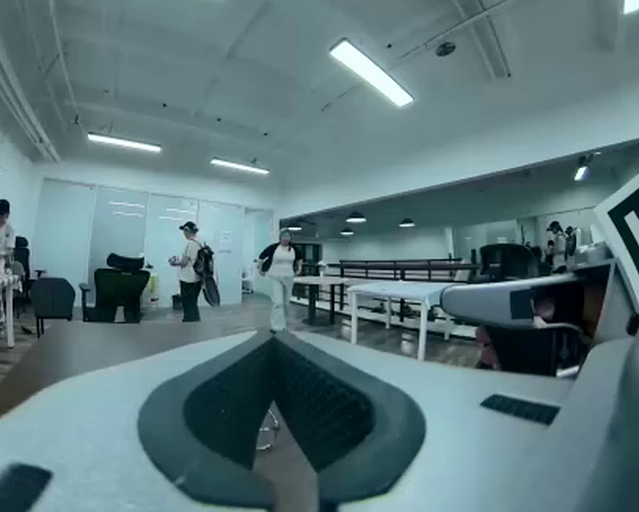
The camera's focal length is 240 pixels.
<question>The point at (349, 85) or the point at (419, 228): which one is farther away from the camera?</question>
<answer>the point at (419, 228)</answer>
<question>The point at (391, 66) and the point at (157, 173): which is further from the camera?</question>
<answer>the point at (157, 173)</answer>
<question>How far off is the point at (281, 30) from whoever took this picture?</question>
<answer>1.9 m</answer>
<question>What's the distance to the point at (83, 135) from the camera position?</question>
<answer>2.7 m</answer>
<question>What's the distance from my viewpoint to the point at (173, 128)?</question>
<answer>3.4 m</answer>
